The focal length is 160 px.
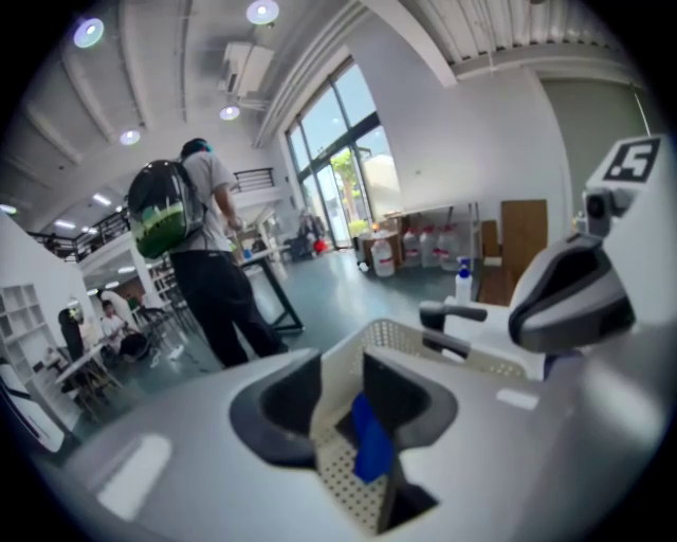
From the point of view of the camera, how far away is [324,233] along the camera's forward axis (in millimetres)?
4267

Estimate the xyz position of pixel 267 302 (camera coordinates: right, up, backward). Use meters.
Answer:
(-1.073, -0.439, -2.241)

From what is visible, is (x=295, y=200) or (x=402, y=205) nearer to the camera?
(x=402, y=205)

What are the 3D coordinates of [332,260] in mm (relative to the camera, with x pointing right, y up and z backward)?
(-146, 271, -3608)

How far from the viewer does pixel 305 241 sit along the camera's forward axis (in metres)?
4.89

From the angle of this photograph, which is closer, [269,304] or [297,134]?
[269,304]

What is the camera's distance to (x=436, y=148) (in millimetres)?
1665

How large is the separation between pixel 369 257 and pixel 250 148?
583.4 cm

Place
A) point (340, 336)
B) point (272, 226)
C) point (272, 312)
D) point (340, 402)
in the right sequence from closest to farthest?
point (340, 402), point (340, 336), point (272, 312), point (272, 226)

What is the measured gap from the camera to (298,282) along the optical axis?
2.85 m

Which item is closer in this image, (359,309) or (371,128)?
(359,309)

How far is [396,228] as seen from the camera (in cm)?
228.4

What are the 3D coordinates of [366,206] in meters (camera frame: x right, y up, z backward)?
(0.582, 1.402, -3.220)

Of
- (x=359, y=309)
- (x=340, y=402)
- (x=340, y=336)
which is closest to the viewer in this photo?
(x=340, y=402)

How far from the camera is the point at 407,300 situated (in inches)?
57.38

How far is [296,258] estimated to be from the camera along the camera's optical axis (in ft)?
16.73

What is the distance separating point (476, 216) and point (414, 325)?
2.11m

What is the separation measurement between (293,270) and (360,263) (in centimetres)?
184.5

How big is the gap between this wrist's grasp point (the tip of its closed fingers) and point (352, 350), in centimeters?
15.8

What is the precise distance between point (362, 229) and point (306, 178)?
2480mm

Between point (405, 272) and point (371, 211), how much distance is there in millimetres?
1767

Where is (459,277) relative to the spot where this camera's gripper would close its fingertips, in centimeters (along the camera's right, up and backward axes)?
(32.2, 4.0, -26.6)

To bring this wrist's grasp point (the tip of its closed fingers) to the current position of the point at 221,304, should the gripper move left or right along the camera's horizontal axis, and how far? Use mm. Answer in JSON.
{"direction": "left", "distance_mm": 572}

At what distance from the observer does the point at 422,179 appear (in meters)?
2.00

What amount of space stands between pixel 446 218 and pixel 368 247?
1.16 m

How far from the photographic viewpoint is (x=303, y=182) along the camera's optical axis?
179.01 inches

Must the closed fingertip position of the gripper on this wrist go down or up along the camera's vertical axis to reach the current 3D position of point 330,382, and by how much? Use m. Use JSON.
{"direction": "down", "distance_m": 0.122}
